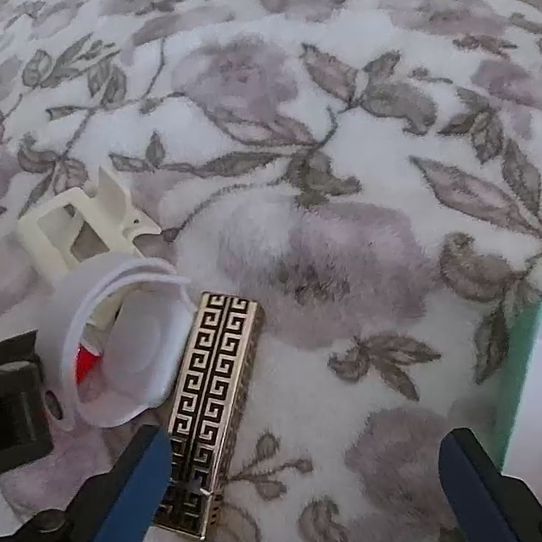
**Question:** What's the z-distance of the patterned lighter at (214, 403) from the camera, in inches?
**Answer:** 5.4 inches.

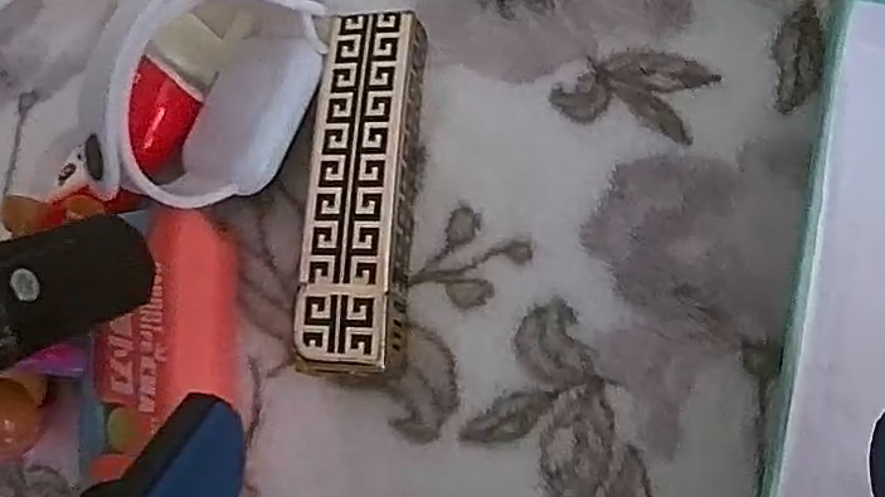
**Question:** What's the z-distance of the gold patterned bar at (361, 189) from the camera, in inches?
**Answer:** 6.2 inches.

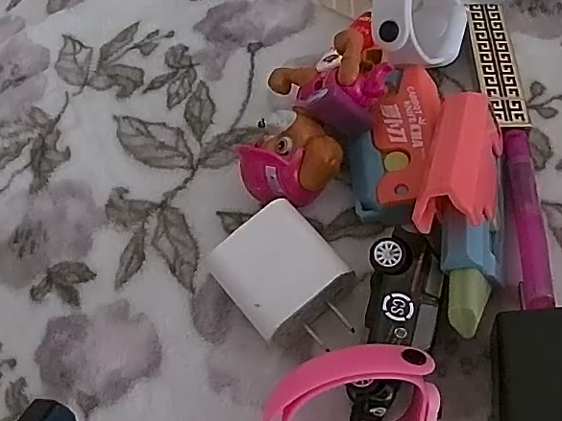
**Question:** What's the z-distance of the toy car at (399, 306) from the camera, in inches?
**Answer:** 8.1 inches.

